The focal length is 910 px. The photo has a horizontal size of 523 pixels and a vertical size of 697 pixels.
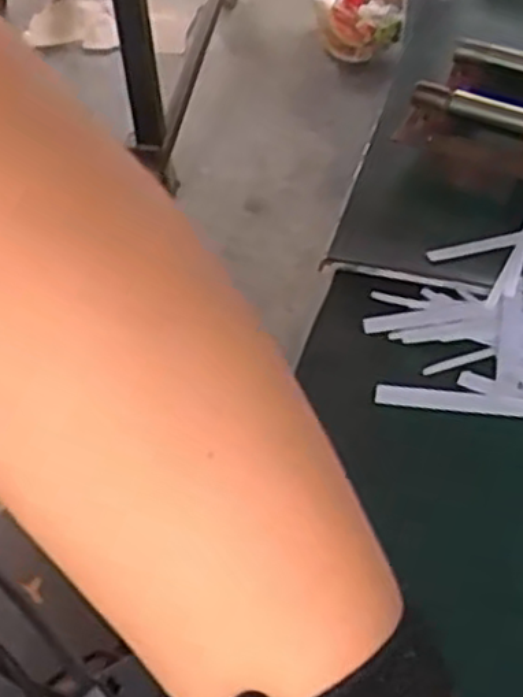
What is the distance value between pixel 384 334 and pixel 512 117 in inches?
9.45

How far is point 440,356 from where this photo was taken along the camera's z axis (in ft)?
2.121

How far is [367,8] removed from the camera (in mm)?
2412

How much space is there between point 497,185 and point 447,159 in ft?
0.160

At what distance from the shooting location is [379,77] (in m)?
2.284

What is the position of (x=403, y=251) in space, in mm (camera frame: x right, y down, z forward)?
(112, -77, 709)

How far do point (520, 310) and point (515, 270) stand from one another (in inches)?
1.50

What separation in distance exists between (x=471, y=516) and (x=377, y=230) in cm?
26.3

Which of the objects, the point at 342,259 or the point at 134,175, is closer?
the point at 134,175

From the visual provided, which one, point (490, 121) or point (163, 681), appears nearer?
point (163, 681)

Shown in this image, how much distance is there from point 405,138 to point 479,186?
0.270ft

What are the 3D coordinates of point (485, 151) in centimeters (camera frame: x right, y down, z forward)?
(19.1, -16.9, 76.5)

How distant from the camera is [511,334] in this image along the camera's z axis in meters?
0.649

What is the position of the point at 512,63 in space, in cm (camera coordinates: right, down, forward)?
(23.6, -26.8, 83.6)

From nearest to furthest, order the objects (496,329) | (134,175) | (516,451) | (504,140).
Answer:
1. (134,175)
2. (516,451)
3. (496,329)
4. (504,140)

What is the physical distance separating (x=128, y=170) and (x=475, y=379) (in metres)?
0.466

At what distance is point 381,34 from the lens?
2386 mm

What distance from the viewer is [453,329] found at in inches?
25.97

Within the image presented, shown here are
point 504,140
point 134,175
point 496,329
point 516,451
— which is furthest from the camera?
point 504,140

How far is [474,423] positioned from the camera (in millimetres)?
609

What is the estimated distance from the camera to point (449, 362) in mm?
643

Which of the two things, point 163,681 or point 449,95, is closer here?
point 163,681

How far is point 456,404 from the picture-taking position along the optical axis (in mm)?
619
